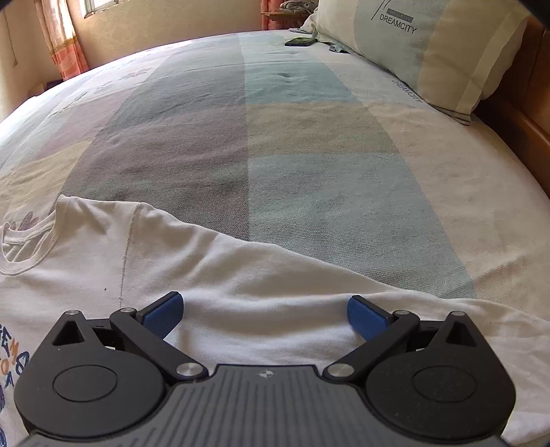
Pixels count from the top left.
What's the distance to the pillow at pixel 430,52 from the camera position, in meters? around 0.29 meters
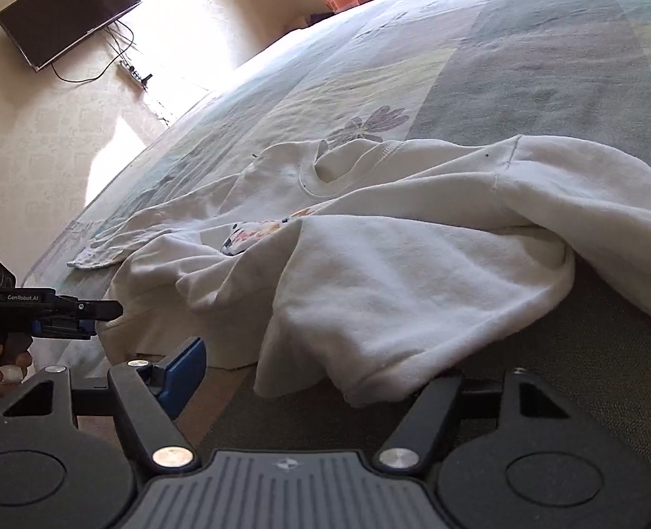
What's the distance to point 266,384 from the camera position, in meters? around 0.15 meters
